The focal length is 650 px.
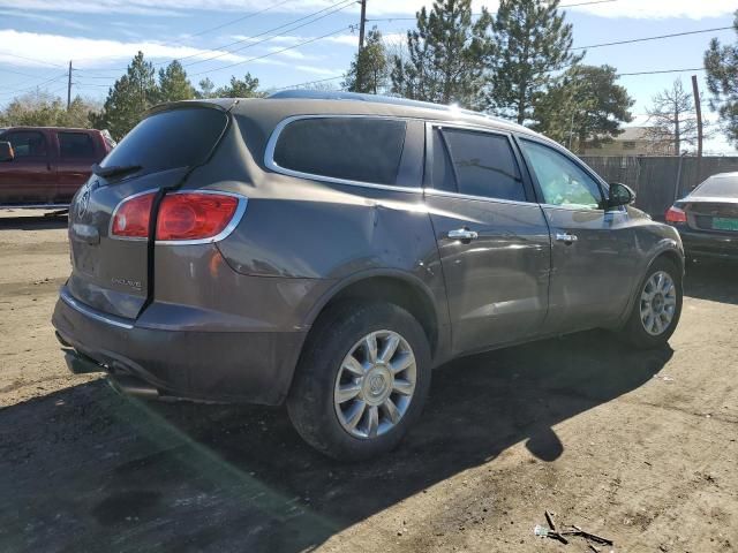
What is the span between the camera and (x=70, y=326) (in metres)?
3.35

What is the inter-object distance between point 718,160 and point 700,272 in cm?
1021

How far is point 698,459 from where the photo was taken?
3498 millimetres

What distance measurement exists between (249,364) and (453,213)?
4.78 ft

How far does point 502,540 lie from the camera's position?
2.73m

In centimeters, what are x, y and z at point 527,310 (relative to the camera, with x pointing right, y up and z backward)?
(100, -22, -412)

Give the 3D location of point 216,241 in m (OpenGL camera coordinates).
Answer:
(-0.66, 0.15, -2.83)

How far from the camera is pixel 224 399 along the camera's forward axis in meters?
2.98

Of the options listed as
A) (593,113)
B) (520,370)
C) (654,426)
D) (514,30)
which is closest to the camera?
(654,426)

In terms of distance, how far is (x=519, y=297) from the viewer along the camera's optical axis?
4051 millimetres

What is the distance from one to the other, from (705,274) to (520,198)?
643 cm

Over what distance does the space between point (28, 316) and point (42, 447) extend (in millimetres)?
3013

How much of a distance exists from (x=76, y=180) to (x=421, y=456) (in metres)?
13.2

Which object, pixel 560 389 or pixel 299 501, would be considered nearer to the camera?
pixel 299 501

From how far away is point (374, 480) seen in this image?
3.20m

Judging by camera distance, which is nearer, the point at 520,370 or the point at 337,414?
the point at 337,414

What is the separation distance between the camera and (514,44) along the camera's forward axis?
1303 inches

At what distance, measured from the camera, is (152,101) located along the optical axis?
4869 centimetres

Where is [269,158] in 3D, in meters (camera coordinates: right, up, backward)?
(-0.47, 0.56, -3.08)

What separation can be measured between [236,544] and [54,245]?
30.9ft

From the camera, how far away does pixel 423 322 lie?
363cm

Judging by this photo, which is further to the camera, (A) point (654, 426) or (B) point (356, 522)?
(A) point (654, 426)

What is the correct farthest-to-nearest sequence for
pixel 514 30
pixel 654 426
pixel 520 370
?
pixel 514 30 > pixel 520 370 > pixel 654 426
